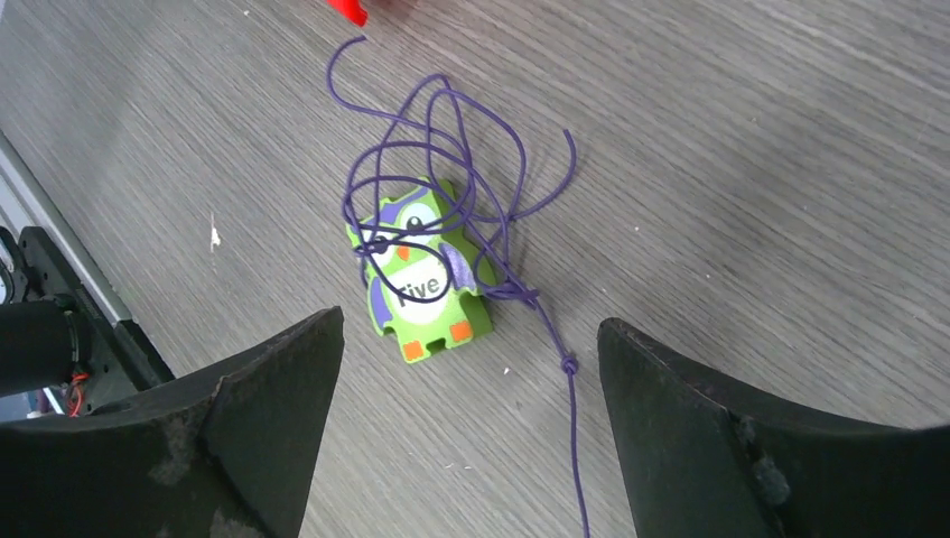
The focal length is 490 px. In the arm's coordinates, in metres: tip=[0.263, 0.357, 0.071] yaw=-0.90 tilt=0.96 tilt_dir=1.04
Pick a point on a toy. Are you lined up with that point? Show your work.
Toy: at (434, 325)
Where the gripper would land if lowered straight down: (530, 311)
Gap right in the picture ≈ -0.034 m
Gap up in the picture ≈ -0.006 m
Picture right, in the arm's axes = (cos(yaw), sin(yaw)) = (cos(-0.90), sin(-0.90)) = (0.622, -0.783)
Picture up, in the arm's axes = (-sin(yaw), cos(yaw)) = (0.783, 0.622)
Move = gap right × picture right + gap up × picture up = -0.034 × (0.622, -0.783) + (-0.006) × (0.783, 0.622) = (-0.026, 0.023) m
New position = tip + move = (0.263, 0.357) + (-0.026, 0.023) = (0.237, 0.380) m
Length of the move = √((-0.026)² + 0.023²) = 0.035 m
Lined up (within 0.02 m)? 0.035 ≥ 0.02, so no
